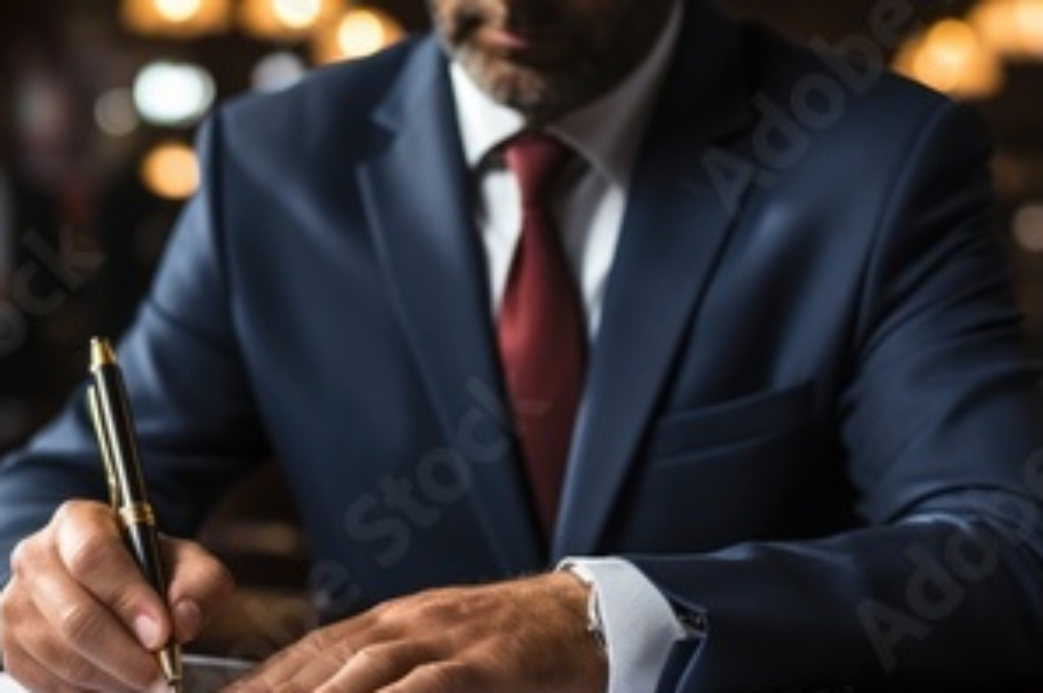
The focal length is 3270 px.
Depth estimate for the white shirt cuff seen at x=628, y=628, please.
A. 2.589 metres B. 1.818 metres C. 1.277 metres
C
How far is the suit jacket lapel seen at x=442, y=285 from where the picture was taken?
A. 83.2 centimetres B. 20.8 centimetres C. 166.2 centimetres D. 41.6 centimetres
C
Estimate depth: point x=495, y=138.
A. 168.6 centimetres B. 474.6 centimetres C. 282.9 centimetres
A
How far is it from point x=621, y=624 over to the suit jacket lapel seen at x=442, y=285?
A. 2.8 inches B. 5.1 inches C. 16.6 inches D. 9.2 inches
C
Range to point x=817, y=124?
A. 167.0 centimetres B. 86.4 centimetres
A
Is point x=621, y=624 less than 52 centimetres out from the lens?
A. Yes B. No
B
